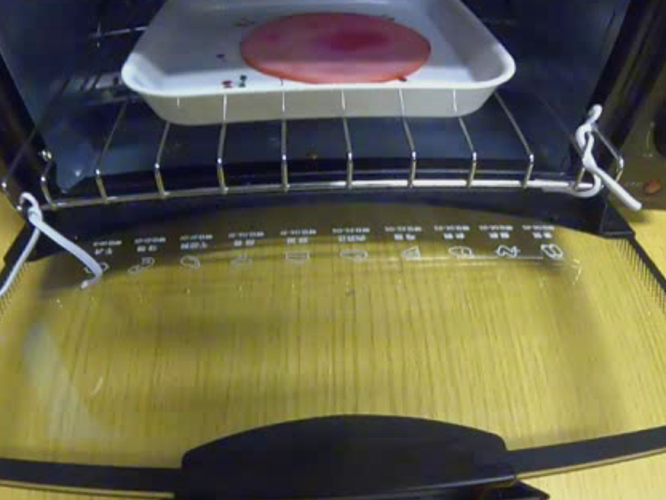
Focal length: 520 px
> Measured from the camera, is the surface at (337, 465) farther than the surface at (243, 238)? Answer yes or no.
no
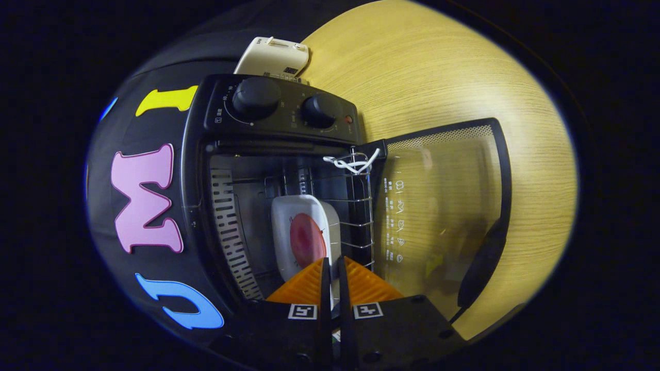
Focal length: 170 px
> Measured from the camera, is the surface at (349, 123) farther than the surface at (460, 185)? Answer yes or no.
yes
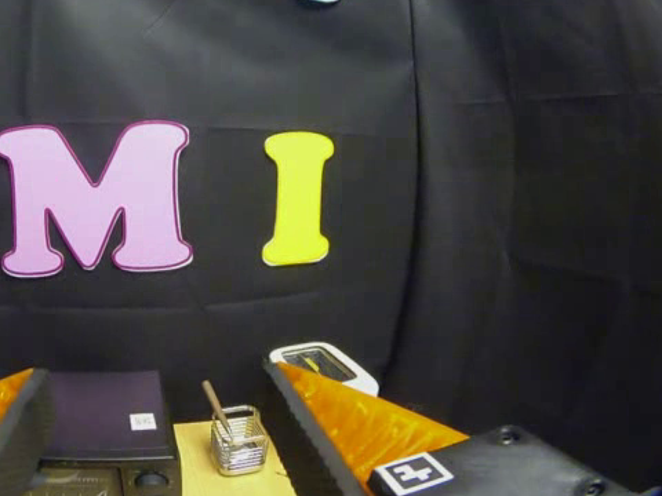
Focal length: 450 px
> Measured from the camera, is the surface at (168, 342) farther than the surface at (433, 336)? Answer yes or no.
no
